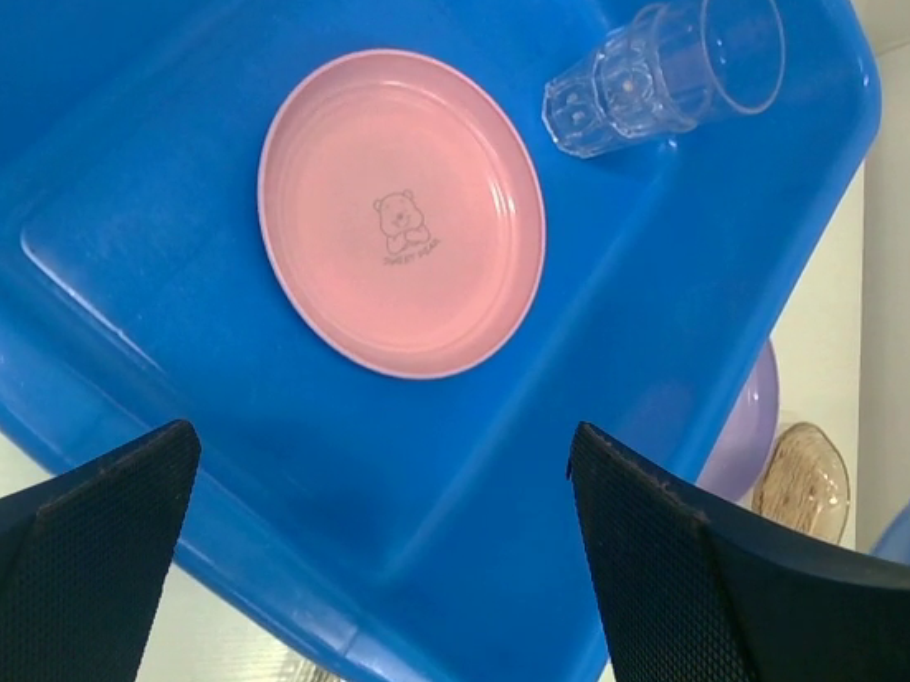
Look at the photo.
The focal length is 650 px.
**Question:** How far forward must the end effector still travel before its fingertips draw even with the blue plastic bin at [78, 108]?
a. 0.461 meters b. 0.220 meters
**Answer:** b

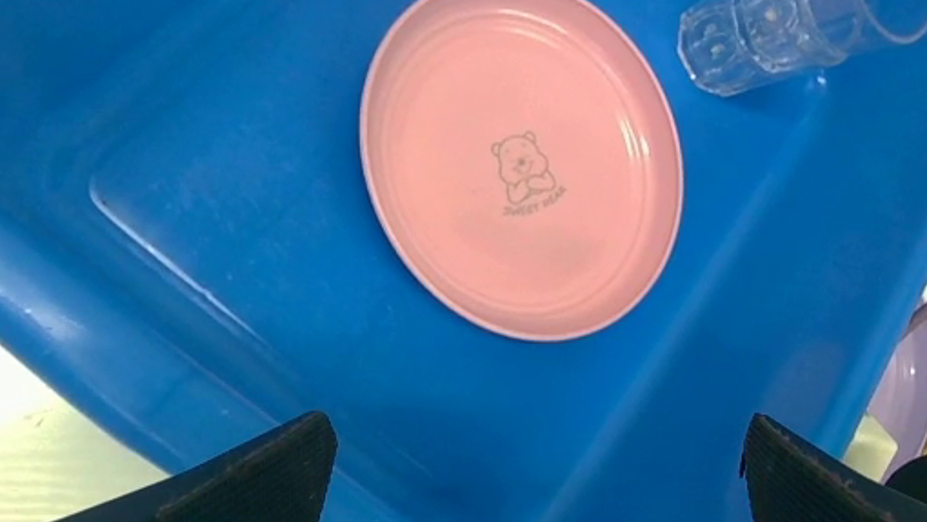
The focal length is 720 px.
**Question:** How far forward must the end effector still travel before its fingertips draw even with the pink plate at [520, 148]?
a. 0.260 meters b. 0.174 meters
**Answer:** a

